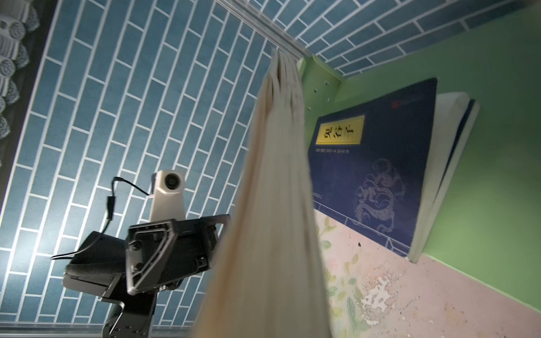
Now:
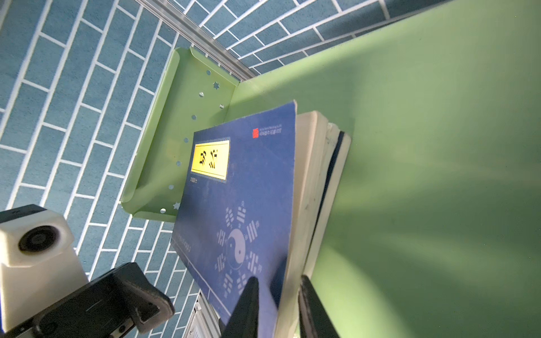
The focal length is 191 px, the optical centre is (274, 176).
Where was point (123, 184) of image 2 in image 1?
[231, 169]
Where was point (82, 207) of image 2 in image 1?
[206, 184]
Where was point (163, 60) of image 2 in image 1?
[265, 71]
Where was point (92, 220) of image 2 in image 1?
[210, 195]
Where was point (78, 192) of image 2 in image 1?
[204, 172]
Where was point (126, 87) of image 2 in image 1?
[239, 94]
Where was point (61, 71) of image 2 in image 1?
[204, 86]
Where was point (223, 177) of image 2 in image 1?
[357, 142]
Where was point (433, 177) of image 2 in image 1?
out of view
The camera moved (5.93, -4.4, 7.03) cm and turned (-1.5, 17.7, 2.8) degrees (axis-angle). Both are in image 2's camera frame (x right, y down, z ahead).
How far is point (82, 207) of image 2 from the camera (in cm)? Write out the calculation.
In image 1: (206, 184)
Lens distortion: small
Corrected for the turn = (206, 184) rotated by (1.5, -17.7, -2.8) degrees = (129, 186)
Parallax in x = 129 − 82 = 47 px
Pixels from centre = 129 − 274 = -145 px
Depth = (focal length × move right − pixels from centre × move ahead) / parallax = (191 × 5.93 − (-145) × 7.03) / 47 = (1132.63 − (-1019.35)) / 47 = 2151.98 / 47 = 45.8 cm
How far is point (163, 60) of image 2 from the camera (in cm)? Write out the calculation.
In image 1: (265, 71)
Lens distortion: small, but non-square pixels can throw off triangulation
Depth ≈ 49.4 cm
